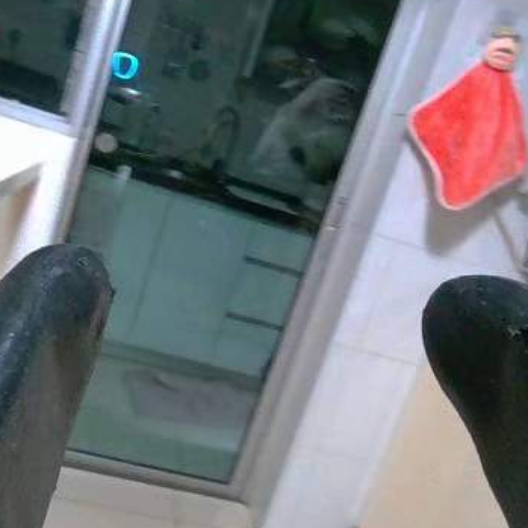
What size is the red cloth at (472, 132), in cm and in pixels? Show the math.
True size ≈ 20.7 cm
Edge pixels: (452, 84), (496, 188)
Size in pixels = sqrt((496 - 452)^2 + (188 - 84)^2) = 113 px
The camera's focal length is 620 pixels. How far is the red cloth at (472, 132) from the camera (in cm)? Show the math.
Distance = focal length * true size / size in pixels = 620 * 20.7 / 113 = 113.6 cm
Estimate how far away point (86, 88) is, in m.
1.105
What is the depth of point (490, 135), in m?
1.111
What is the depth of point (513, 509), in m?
0.081
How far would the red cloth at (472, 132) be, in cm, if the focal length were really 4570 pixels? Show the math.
Distance = focal length * true size / size in pixels = 4570 * 20.7 / 113 = 837.2 cm
